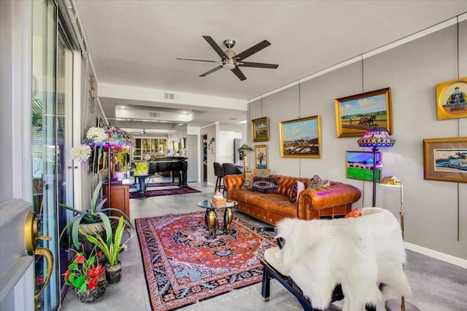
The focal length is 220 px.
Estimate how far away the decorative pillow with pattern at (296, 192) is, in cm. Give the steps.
Edges: (302, 181), (290, 201)
Physical span: about 39.1 cm
Apparent span = sqrt((302 - 290)^2 + (201 - 181)^2) = 23 px
Depth = focal length * physical span / apparent span = 220 * 39.1 / 23 = 374.0 cm
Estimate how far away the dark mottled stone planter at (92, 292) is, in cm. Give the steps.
Edges: (78, 299), (107, 281)
Physical span: about 29.0 cm
Apparent span = sqrt((107 - 78)^2 + (299 - 281)^2) = 34 px
Depth = focal length * physical span / apparent span = 220 * 29.0 / 34 = 187.6 cm
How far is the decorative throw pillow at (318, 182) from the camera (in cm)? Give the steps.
Edges: (308, 182), (330, 182)
Physical span: about 36.7 cm
Apparent span = 330 - 308 = 22 px
Depth = focal length * physical span / apparent span = 220 * 36.7 / 22 = 367.0 cm
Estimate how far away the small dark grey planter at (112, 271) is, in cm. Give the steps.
Edges: (113, 264), (113, 284)
Physical span: about 19.0 cm
Apparent span = 284 - 264 = 20 px
Depth = focal length * physical span / apparent span = 220 * 19.0 / 20 = 209.0 cm
